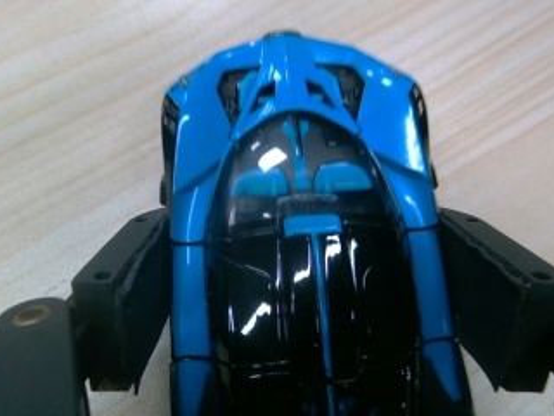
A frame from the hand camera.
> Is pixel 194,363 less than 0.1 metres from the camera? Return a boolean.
True
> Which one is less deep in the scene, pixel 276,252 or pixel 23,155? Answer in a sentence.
Between pixel 276,252 and pixel 23,155, the one that comes first in depth is pixel 276,252.
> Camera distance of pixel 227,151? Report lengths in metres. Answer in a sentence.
As far as I can tell, pixel 227,151 is 0.082 metres from the camera.
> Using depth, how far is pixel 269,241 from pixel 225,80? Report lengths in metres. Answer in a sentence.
The real-world distance between pixel 269,241 and pixel 225,80 is approximately 0.038 metres.
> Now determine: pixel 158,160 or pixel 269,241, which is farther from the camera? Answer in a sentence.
When pixel 158,160 and pixel 269,241 are compared by camera distance, the farther is pixel 158,160.
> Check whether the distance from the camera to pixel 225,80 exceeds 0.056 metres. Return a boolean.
True
